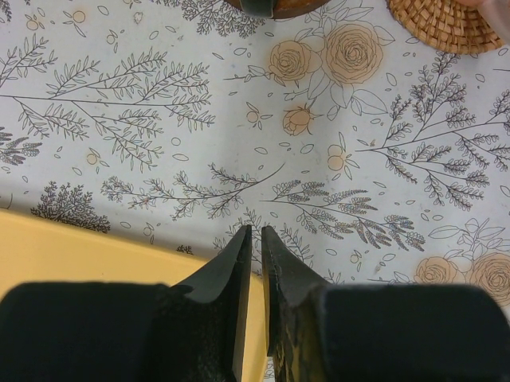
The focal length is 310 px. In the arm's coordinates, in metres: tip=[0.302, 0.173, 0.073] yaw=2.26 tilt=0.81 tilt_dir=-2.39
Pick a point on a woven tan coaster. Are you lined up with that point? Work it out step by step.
Woven tan coaster: at (452, 27)
Spot straight below the gripper: (263, 215)
Gap right in the image: about 0.118 m
Gap up in the image: about 0.120 m
Image right, in the arm's axes = (cos(yaw), sin(yaw)) = (cos(2.26), sin(2.26)) = (-0.636, 0.772)
Image up, in the arm's axes = (-sin(yaw), cos(yaw)) = (-0.772, -0.636)
Move = gap right * image right + gap up * image up = 0.118 * (-0.636, 0.772) + 0.120 * (-0.772, -0.636) = (-0.168, 0.015) m
Goal = tip + move = (0.302, 0.173) + (-0.168, 0.015) = (0.134, 0.188) m
Length of the move = sqrt((-0.168)^2 + 0.015^2) = 0.169 m
Lined up (within 0.02 m)? 0.169 >= 0.02, so no
